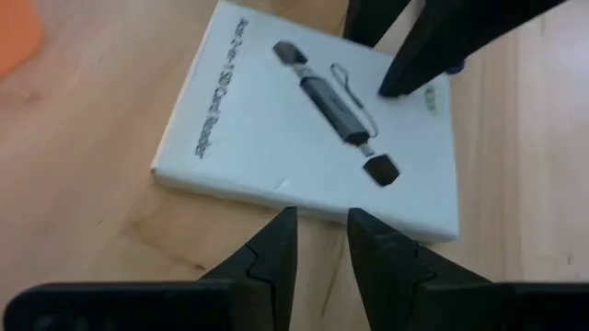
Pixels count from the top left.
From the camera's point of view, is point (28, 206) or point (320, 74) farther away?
point (320, 74)

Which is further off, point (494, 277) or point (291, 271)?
point (494, 277)

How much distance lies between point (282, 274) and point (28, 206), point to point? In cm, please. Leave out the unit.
9.3

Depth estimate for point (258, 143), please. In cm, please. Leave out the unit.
11.5

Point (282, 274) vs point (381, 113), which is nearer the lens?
point (282, 274)

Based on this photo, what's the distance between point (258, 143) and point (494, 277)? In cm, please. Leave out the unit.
11.6

